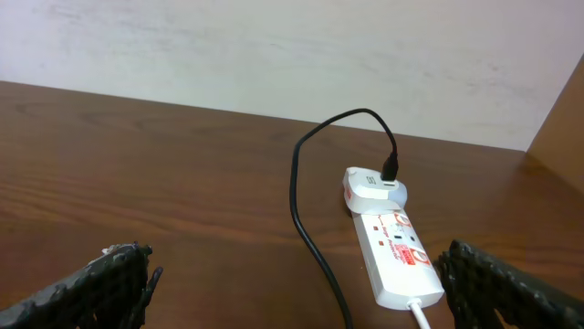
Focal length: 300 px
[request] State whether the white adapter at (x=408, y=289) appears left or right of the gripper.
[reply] right
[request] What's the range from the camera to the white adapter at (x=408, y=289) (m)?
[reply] 0.261
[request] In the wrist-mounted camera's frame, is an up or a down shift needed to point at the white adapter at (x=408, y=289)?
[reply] down
